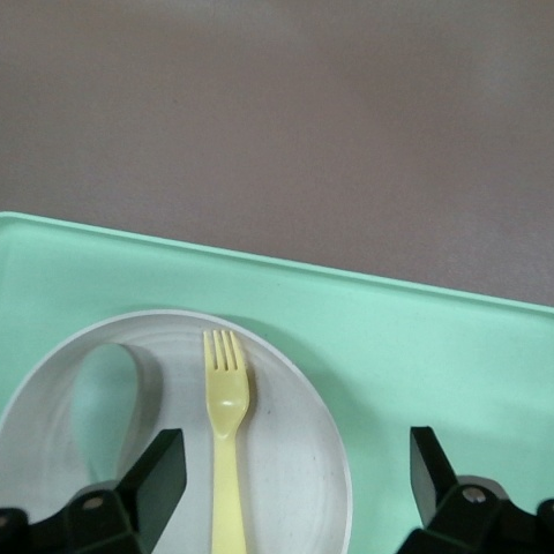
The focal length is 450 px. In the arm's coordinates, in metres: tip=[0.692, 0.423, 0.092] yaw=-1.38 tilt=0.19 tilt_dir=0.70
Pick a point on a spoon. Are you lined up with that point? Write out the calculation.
Spoon: at (105, 389)
Where the gripper would land: (320, 393)
Error right in the image ≈ -0.123 m
Error up in the image ≈ 0.001 m
Image right, in the arm's axes = (cos(yaw), sin(yaw)) = (cos(-1.38), sin(-1.38)) = (0.190, -0.982)
Image up, in the arm's axes = (-sin(yaw), cos(yaw)) = (0.982, 0.190)
Move = error right × image right + error up × image up = -0.123 × (0.190, -0.982) + 0.001 × (0.982, 0.190) = (-0.022, 0.121) m
Target = tip + move = (0.692, 0.423) + (-0.022, 0.121) = (0.670, 0.544) m
Length of the move = √((-0.022)² + 0.121²) = 0.123 m
Lined up (within 0.02 m)? 0.123 ≥ 0.02, so no
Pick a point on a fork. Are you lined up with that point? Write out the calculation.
Fork: at (227, 387)
Where the gripper would land: (320, 393)
Error right in the image ≈ -0.048 m
Error up in the image ≈ 0.005 m
Image right, in the arm's axes = (cos(yaw), sin(yaw)) = (cos(-1.38), sin(-1.38)) = (0.190, -0.982)
Image up, in the arm's axes = (-sin(yaw), cos(yaw)) = (0.982, 0.190)
Move = error right × image right + error up × image up = -0.048 × (0.190, -0.982) + 0.005 × (0.982, 0.190) = (-0.004, 0.048) m
Target = tip + move = (0.692, 0.423) + (-0.004, 0.048) = (0.688, 0.471) m
Length of the move = √((-0.004)² + 0.048²) = 0.048 m
Lined up (within 0.02 m)? 0.048 ≥ 0.02, so no
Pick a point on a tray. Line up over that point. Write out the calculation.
Tray: at (507, 377)
Where the gripper would land: (320, 393)
Error right in the image ≈ 0.104 m
Error up in the image ≈ 0.006 m
Image right, in the arm's axes = (cos(yaw), sin(yaw)) = (cos(-1.38), sin(-1.38)) = (0.190, -0.982)
Image up, in the arm's axes = (-sin(yaw), cos(yaw)) = (0.982, 0.190)
Move = error right × image right + error up × image up = 0.104 × (0.190, -0.982) + 0.006 × (0.982, 0.190) = (0.026, -0.101) m
Target = tip + move = (0.692, 0.423) + (0.026, -0.101) = (0.718, 0.322) m
Length of the move = √(0.026² + (-0.101)²) = 0.104 m
Already lined up (within 0.02 m)? 0.104 ≥ 0.02, so no
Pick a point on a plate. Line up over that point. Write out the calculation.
Plate: at (294, 472)
Where the gripper would land: (320, 393)
Error right in the image ≈ -0.015 m
Error up in the image ≈ -0.047 m
Image right, in the arm's axes = (cos(yaw), sin(yaw)) = (cos(-1.38), sin(-1.38)) = (0.190, -0.982)
Image up, in the arm's axes = (-sin(yaw), cos(yaw)) = (0.982, 0.190)
Move = error right × image right + error up × image up = -0.015 × (0.190, -0.982) + (-0.047) × (0.982, 0.190) = (-0.049, 0.006) m
Target = tip + move = (0.692, 0.423) + (-0.049, 0.006) = (0.643, 0.429) m
Length of the move = √((-0.049)² + 0.006²) = 0.049 m
Already lined up (within 0.02 m)? 0.049 ≥ 0.02, so no
